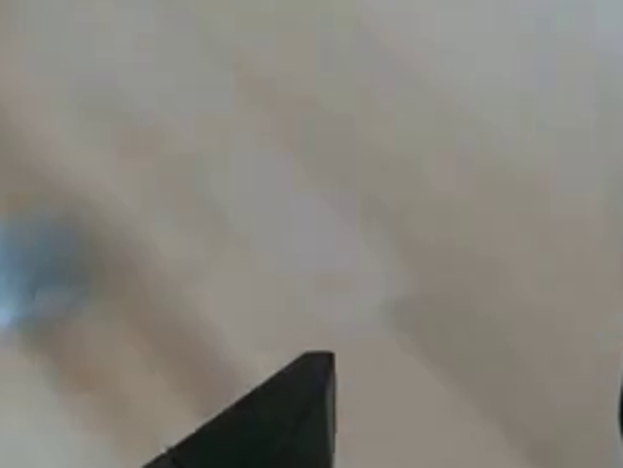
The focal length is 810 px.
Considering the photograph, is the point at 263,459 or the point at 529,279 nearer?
the point at 263,459

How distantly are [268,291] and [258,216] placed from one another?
36 millimetres

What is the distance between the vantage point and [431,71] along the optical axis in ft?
1.207

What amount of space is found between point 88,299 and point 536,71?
0.804 ft

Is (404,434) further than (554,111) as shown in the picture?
Yes

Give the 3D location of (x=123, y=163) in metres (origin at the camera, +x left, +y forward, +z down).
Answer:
(0.090, 0.409, -0.034)

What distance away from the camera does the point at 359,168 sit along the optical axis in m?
0.380

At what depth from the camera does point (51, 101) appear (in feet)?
1.365

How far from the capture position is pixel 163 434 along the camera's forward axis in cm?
41.7

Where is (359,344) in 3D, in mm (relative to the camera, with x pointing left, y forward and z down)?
(-24, 387, 53)

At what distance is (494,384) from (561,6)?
0.175 metres

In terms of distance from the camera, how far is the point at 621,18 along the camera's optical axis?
34.5 cm

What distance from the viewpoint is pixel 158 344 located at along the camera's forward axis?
413 millimetres

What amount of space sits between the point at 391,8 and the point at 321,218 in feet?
0.335

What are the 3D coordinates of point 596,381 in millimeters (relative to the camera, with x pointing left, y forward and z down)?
(-132, 360, 68)

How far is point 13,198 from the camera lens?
0.426 m

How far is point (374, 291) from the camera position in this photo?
38.3cm

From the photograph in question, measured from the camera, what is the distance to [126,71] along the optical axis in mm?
405

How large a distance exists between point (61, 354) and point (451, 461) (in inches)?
8.03

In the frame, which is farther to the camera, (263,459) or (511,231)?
(511,231)

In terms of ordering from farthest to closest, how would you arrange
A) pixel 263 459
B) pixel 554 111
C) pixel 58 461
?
pixel 58 461
pixel 554 111
pixel 263 459

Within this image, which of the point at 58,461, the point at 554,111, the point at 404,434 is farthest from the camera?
the point at 58,461

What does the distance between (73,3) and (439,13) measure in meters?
0.178
